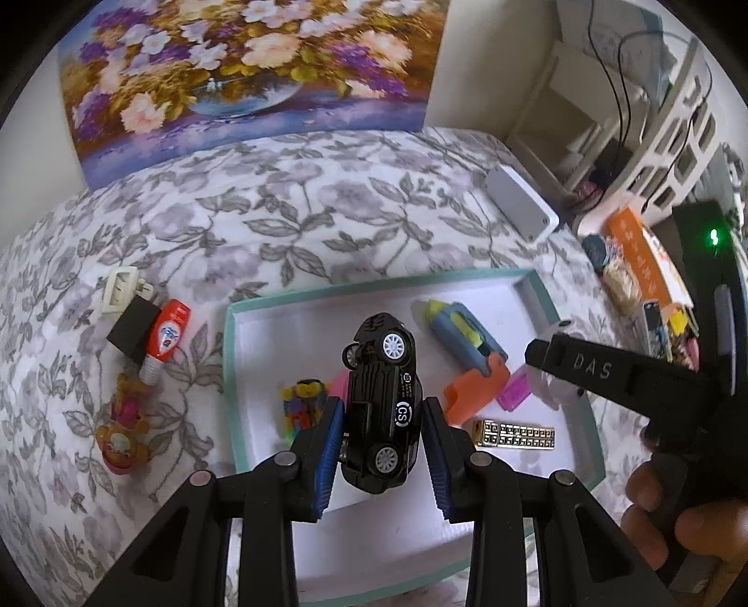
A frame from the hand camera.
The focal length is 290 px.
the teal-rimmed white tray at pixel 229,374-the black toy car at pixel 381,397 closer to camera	black toy car
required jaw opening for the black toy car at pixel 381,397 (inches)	1.2
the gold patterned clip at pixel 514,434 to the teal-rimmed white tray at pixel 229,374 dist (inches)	8.6
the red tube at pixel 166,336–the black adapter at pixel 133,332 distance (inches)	1.3
